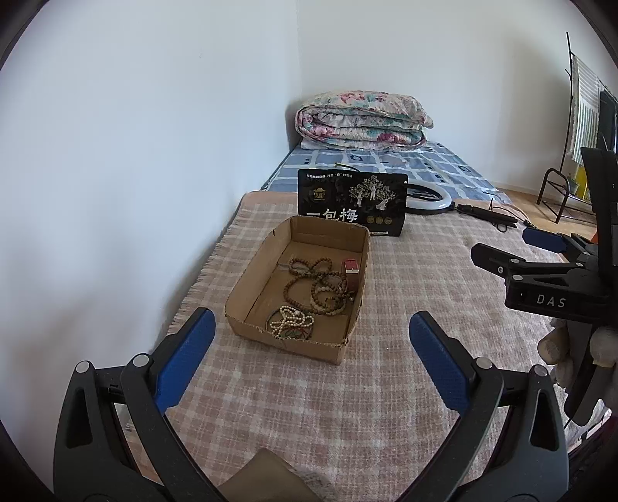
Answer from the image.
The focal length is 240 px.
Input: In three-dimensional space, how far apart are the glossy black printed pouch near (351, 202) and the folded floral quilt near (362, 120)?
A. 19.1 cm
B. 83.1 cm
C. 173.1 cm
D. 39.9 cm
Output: B. 83.1 cm
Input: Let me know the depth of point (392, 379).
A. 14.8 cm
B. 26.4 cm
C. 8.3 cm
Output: B. 26.4 cm
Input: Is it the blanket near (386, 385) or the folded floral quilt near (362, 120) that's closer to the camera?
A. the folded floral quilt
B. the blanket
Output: B. the blanket
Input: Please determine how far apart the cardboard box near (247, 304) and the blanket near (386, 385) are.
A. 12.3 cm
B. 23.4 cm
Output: B. 23.4 cm
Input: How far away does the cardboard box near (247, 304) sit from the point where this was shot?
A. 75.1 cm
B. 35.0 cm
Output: B. 35.0 cm
